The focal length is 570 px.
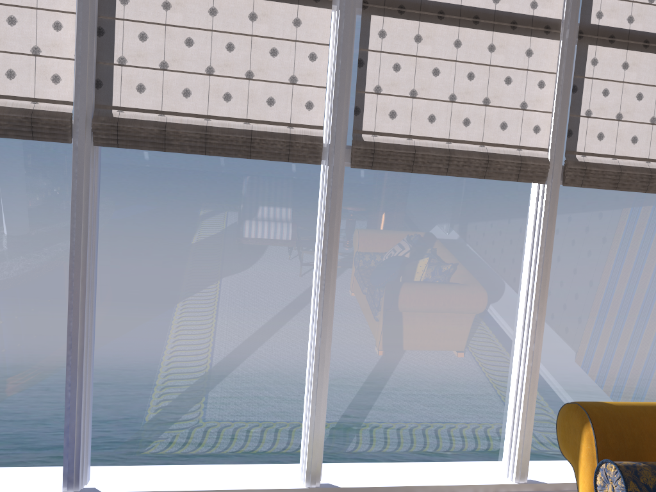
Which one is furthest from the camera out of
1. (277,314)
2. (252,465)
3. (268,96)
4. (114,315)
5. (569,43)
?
(277,314)

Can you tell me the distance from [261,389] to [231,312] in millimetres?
3538

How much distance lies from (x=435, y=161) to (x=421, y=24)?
0.87m

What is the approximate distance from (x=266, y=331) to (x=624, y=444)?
2304 centimetres

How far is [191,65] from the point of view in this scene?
3393 millimetres

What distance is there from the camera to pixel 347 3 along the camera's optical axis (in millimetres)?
3482

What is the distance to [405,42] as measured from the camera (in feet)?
11.8

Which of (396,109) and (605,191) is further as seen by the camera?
(605,191)

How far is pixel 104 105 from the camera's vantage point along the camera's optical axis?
3.33 m

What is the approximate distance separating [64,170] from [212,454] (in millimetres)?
13359

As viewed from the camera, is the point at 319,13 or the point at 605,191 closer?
the point at 319,13

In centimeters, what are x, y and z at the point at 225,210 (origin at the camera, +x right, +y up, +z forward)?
(-509, 185, 2527)

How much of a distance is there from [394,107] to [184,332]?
21.7 m

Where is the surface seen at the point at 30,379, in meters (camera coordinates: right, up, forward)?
(-11.80, -4.86, 21.64)

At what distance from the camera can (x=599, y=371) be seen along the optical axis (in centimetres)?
2606

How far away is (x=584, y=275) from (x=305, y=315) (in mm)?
13166

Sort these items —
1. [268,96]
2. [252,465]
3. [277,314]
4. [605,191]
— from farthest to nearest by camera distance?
[605,191]
[277,314]
[252,465]
[268,96]

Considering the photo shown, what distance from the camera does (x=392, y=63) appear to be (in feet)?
11.8

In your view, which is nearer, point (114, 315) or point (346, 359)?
point (114, 315)

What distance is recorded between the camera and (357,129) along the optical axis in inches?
142

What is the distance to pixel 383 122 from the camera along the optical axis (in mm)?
3634

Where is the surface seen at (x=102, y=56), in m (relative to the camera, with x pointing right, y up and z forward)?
(-1.38, 1.13, 3.30)

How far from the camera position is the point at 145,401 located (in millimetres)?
23222
